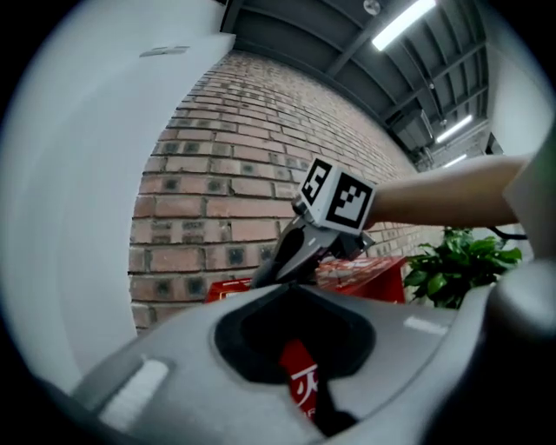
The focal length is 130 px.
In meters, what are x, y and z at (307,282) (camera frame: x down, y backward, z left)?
(0.094, -0.186, -0.037)

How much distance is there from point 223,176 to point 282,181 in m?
0.173

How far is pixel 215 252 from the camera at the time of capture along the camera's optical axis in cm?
26.4

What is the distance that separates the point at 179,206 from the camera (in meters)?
0.254

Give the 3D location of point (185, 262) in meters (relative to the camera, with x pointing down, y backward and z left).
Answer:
(0.086, -0.231, 0.204)

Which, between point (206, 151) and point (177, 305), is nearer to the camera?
point (177, 305)

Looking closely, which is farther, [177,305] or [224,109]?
[224,109]

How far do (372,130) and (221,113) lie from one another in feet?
5.595

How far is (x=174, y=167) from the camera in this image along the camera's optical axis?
26.8 centimetres

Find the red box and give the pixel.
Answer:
(301, 382)

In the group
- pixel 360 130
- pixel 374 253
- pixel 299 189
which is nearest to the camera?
pixel 299 189

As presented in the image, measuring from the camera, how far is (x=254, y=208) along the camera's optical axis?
33.2 cm

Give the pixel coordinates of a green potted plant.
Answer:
(460, 270)

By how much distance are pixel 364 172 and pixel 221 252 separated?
81.7cm

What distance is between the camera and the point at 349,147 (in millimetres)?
697

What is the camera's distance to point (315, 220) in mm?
131

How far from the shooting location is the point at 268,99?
520 mm

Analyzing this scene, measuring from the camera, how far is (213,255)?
26.0 centimetres

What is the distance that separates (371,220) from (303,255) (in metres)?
0.124
